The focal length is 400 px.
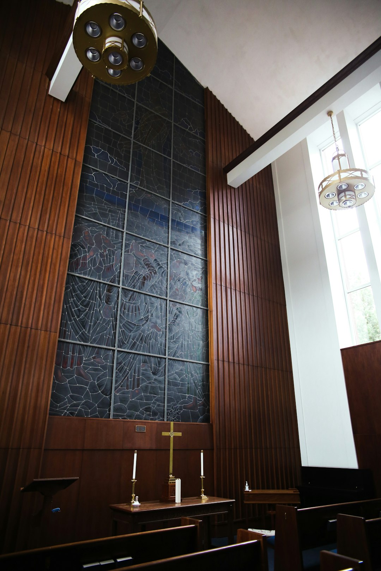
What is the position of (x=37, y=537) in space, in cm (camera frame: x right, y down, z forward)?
(-128, 212, 341)

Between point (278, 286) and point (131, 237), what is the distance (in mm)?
3394

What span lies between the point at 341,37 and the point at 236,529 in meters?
8.00

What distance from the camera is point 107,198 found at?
6012 millimetres

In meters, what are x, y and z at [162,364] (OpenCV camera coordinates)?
(-0.41, 1.14, 5.81)

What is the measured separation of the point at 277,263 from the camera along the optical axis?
8.30m

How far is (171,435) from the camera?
4922 mm

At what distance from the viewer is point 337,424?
6.77 metres

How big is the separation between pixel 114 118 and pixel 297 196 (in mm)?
4138

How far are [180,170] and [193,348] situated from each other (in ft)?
10.4

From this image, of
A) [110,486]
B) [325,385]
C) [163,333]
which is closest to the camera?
[110,486]

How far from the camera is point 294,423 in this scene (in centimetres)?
712

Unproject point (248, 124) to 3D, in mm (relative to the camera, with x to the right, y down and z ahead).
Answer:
(1251, -3485, 8781)

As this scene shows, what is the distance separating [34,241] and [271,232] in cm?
508

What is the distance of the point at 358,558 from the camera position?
2891 millimetres

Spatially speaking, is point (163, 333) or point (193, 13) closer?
point (163, 333)

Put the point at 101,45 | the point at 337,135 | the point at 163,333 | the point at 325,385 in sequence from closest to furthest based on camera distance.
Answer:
the point at 101,45, the point at 163,333, the point at 325,385, the point at 337,135

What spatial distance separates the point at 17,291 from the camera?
4.70 metres

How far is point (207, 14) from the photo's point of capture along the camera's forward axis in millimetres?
7219

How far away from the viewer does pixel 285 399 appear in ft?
23.6

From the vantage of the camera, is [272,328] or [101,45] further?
[272,328]

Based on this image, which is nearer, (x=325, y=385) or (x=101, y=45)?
(x=101, y=45)

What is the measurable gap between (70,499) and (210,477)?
210 centimetres
